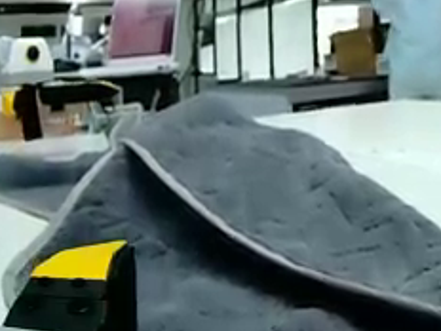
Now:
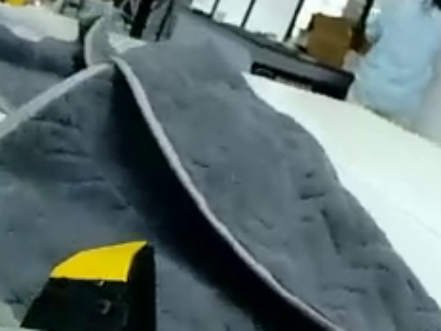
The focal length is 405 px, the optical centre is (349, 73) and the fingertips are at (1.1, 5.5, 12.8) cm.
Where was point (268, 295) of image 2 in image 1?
[286, 275]
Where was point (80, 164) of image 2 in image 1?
[122, 230]
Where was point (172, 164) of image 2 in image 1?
[188, 201]
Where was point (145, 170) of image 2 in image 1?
[172, 215]
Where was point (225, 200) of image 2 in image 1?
[238, 213]
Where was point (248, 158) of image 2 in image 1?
[254, 174]
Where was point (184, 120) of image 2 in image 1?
[190, 164]
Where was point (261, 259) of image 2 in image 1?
[276, 249]
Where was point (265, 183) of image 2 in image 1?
[274, 189]
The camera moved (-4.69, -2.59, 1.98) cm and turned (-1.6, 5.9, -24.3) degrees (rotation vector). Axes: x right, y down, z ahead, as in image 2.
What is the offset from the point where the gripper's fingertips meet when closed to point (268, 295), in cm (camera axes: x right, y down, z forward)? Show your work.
Match in image 1: (286, 275)
Lens distortion: significant, but it mostly cancels in the depth
Without the rotation = (286, 275) rotated by (1.6, -5.9, 24.3) degrees = (167, 214)
Shift in x = 167 - 268 = -101 px
Pixels from centre = 167 - 349 = -182 px
Depth = (focal length · move right - pixels from centre · move ahead) / shift = (405 · (-4.69) - (-182) · 1.98) / (-101) = (-1899.45 - (-360.36)) / (-101) = -1539.09 / (-101) = 15.2 cm
Right of the camera ≈ -3.4 cm
Down from the camera ≈ 9.5 cm
From the fingertips = (right, down, depth) - fingertips = (-3.4, 9.5, 15.2) - (1.1, 5.5, 12.8) = (-4.5, 4.0, 2.4) cm
Is that point where the fingertips would close? no
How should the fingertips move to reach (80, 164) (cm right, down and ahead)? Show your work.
Match in image 1: (122, 230)
Lens distortion: too large to triangulate
Depth by eye ≈ 16.9 cm
Right of the camera ≈ -13.7 cm
Down from the camera ≈ 4.6 cm
From the fingertips = (right, down, depth) - fingertips = (-13.7, 4.6, 16.9) - (1.1, 5.5, 12.8) = (-14.8, -0.9, 4.1) cm
Is that point where the fingertips would close? no
